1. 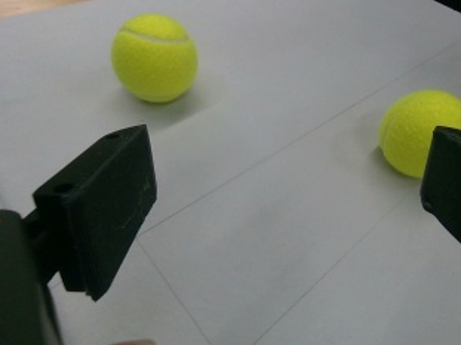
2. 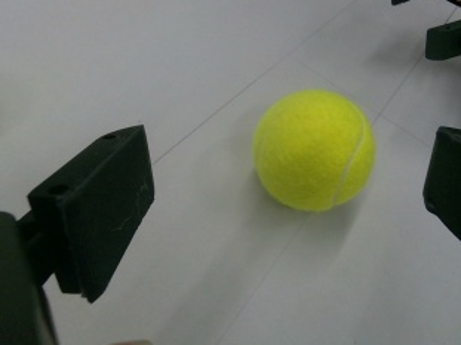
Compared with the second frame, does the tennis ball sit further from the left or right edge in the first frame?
Right
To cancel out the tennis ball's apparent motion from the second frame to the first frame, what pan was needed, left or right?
Left
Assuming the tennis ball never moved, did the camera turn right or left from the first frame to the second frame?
Left
